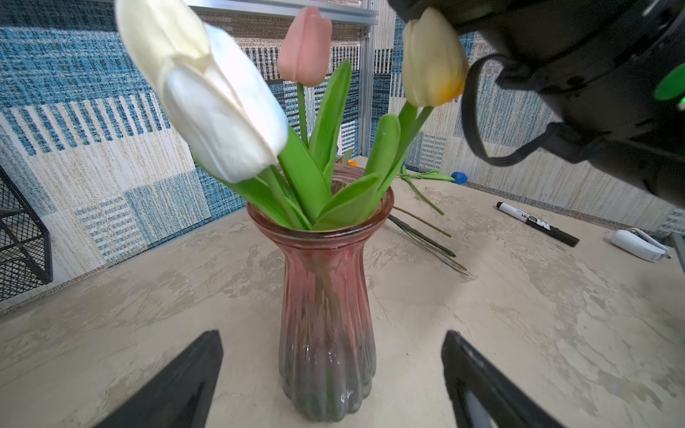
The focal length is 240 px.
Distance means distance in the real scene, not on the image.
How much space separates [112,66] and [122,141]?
10.5 centimetres

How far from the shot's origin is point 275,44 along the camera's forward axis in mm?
550

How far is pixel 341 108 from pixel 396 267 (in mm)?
304

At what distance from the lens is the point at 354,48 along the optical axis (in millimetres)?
727

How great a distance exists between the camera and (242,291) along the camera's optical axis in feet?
1.20

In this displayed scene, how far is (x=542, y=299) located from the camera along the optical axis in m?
0.34

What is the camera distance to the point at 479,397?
7.3 cm

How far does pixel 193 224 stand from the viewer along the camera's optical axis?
0.53 metres

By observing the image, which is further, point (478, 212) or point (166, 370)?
point (478, 212)

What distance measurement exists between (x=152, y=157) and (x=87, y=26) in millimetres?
186

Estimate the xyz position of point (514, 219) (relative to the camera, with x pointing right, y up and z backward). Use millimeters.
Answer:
(391, -24, -510)

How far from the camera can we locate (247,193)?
0.404 feet

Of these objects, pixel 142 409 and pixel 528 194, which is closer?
pixel 142 409

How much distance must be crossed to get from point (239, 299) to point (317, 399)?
0.19 metres

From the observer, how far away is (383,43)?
2.356 feet

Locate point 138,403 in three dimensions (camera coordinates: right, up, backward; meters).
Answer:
(-0.050, -0.048, -0.062)

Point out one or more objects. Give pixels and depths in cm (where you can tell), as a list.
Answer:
- yellow tulip (434, 59)
- pink tulip (305, 47): 15.4 cm

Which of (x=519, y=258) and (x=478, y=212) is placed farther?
(x=478, y=212)
